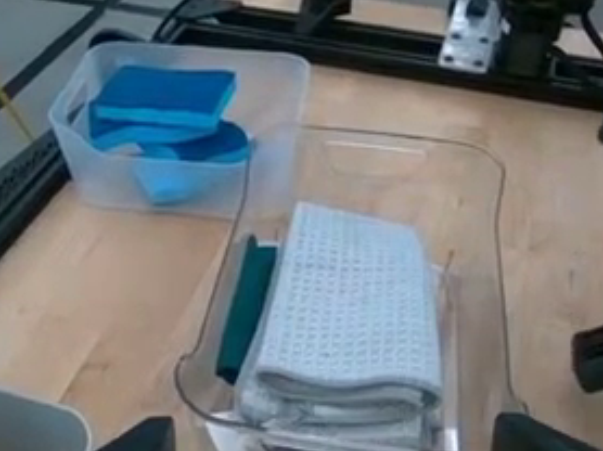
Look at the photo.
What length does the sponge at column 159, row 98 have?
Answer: I'd say 0.111 meters.
